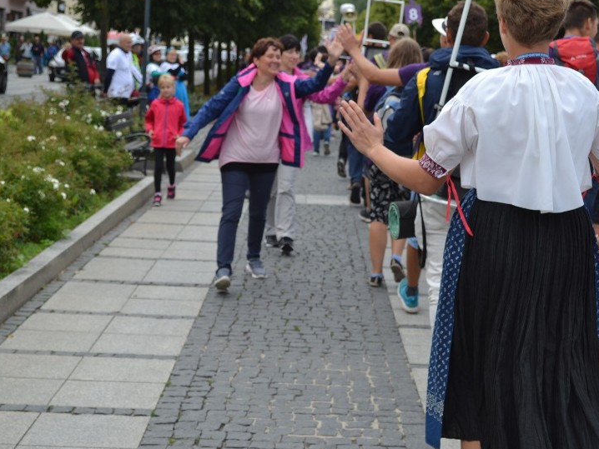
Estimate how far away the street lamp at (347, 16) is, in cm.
823.8
